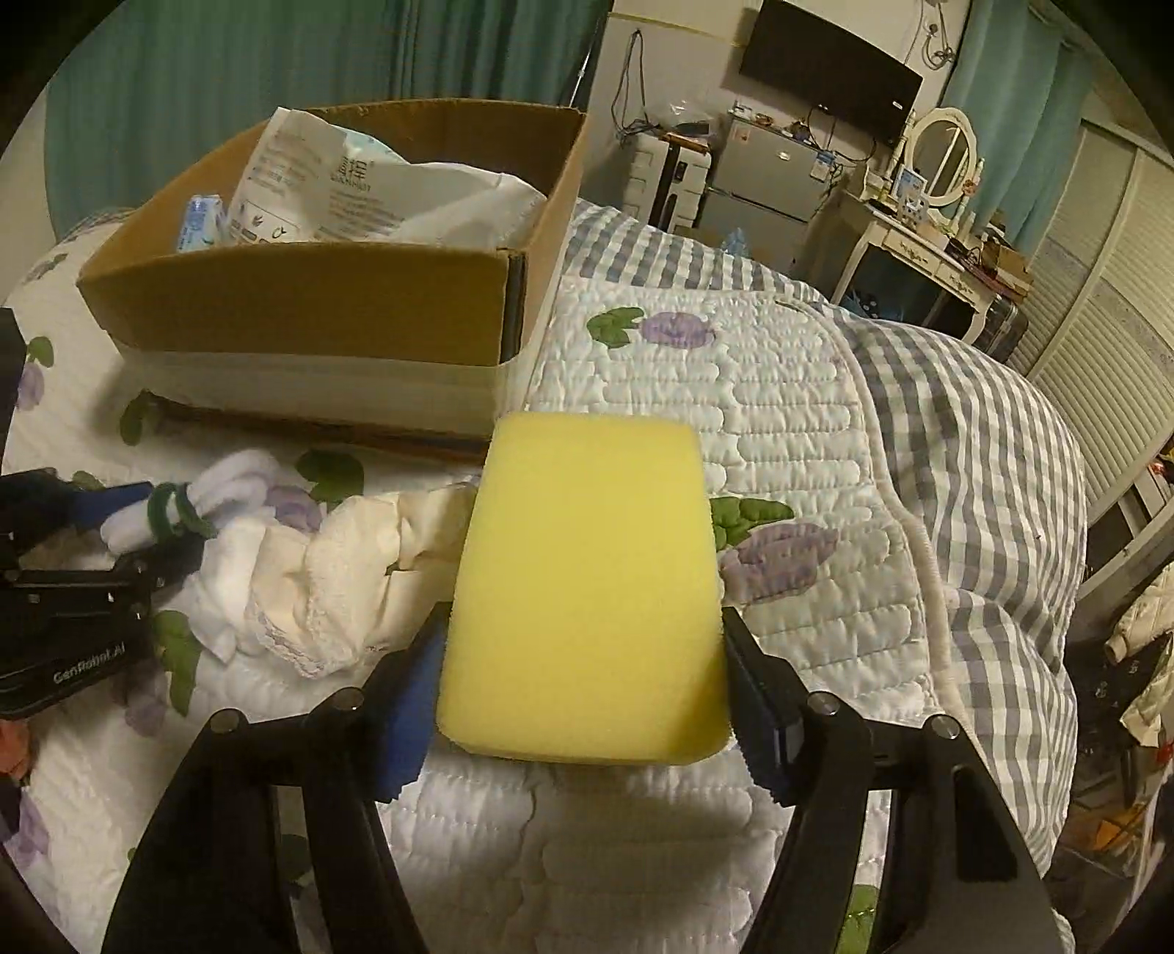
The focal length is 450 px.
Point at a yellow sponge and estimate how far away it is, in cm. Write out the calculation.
Pixel: (588, 594)
Edge pixels: (455, 585), (720, 591)
Size in pixels = sqrt((720 - 455)^2 + (591 - 585)^2) = 265 px
True size ≈ 6.7 cm
Distance = focal length * true size / size in pixels = 450 * 6.7 / 265 = 11.4 cm
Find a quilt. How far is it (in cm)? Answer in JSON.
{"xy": [794, 412], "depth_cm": 19.4}
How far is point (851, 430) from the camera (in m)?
0.18
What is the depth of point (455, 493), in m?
0.16
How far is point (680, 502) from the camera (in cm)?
12.6
